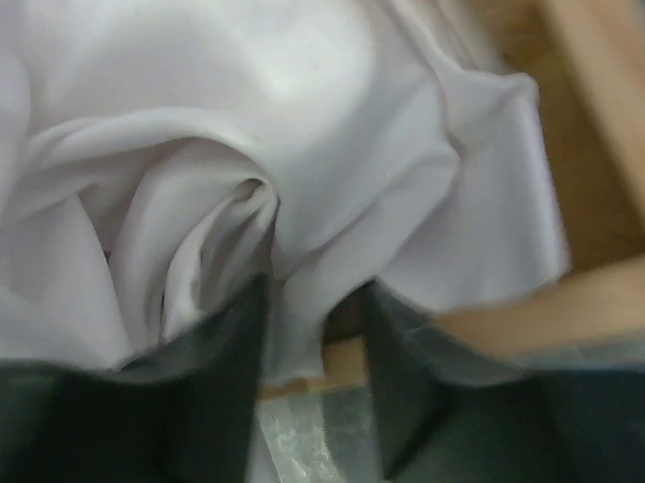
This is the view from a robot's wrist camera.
The depth at the shirt seen at column 299, row 92 is twelve centimetres.
Seen from the camera, the point at column 182, row 188 lies at a depth of thirteen centimetres.
The camera is separated from the point at column 411, row 239 by thirteen centimetres.
From the lens, the point at column 512, row 416 is about four centimetres away.
Of the point at column 625, row 321 and the point at column 382, row 227, the camera is closer to the point at column 625, row 321.
The Euclidean distance from the point at column 625, row 321 to the shirt seen at column 299, row 92 measures ten centimetres.
